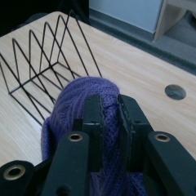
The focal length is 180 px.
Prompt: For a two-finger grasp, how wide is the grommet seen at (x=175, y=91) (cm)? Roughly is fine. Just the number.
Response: 5

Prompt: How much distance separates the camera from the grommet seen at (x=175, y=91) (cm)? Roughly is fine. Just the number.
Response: 42

